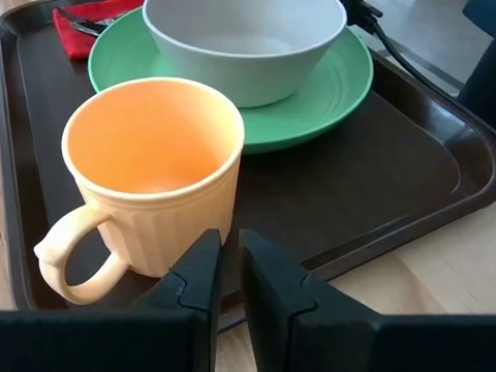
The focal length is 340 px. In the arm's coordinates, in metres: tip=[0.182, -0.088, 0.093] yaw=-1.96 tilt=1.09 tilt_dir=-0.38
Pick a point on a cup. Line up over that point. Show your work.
Cup: at (153, 134)
Where the gripper would land: (225, 349)
Error right in the picture: about -0.042 m
Error up in the picture: about 0.104 m
Picture right, in the arm's axes = (cos(yaw), sin(yaw)) = (cos(-1.96), sin(-1.96)) = (-0.379, -0.925)
Picture up, in the arm's axes = (-sin(yaw), cos(yaw)) = (0.925, -0.379)
Move = error right * picture right + error up * picture up = -0.042 * (-0.379, -0.925) + 0.104 * (0.925, -0.379) = (0.112, -0.001) m
Target = tip + move = (0.182, -0.088) + (0.112, -0.001) = (0.294, -0.089) m
Length of the move = sqrt(0.112^2 + (-0.001)^2) = 0.112 m
Lined up already (within 0.02 m)? 0.112 >= 0.02, so no
